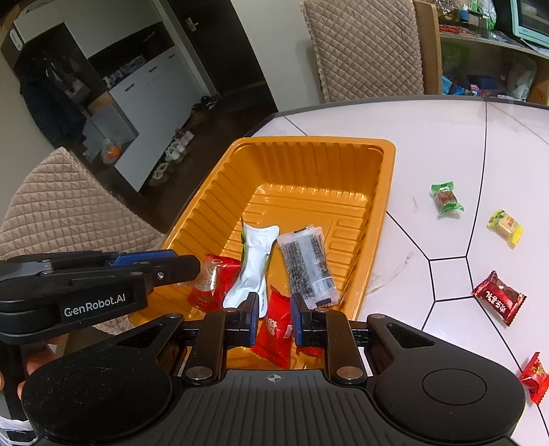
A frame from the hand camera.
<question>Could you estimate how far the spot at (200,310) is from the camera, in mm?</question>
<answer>271 mm.</answer>
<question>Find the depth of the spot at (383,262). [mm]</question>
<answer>247 mm.</answer>
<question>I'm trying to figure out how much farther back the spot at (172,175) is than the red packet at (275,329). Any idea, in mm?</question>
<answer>1789 mm.</answer>
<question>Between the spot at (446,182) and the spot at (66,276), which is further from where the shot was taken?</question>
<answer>The spot at (446,182).</answer>
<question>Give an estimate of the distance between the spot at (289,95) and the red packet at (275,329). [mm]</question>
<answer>1327 mm.</answer>
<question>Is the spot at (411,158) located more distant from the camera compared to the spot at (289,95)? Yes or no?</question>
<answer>No.</answer>
